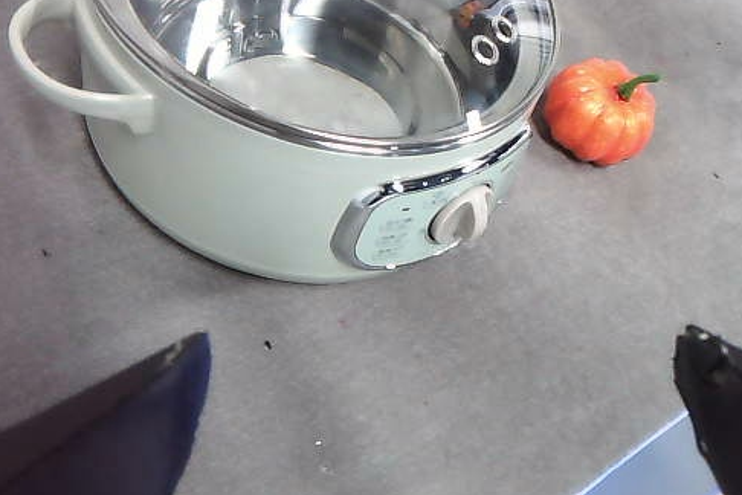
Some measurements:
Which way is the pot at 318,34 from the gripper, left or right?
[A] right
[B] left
[B]
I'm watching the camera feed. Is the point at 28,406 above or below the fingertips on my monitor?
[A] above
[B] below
[B]
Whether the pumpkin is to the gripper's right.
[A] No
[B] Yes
[B]
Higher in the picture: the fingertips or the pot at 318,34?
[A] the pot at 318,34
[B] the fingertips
[A]
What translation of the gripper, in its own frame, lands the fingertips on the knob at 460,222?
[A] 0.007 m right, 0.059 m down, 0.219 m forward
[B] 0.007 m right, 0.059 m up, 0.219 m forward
[A]
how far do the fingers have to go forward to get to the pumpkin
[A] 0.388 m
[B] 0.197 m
[A]
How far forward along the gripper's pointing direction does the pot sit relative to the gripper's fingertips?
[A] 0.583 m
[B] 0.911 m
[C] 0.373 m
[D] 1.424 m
[C]
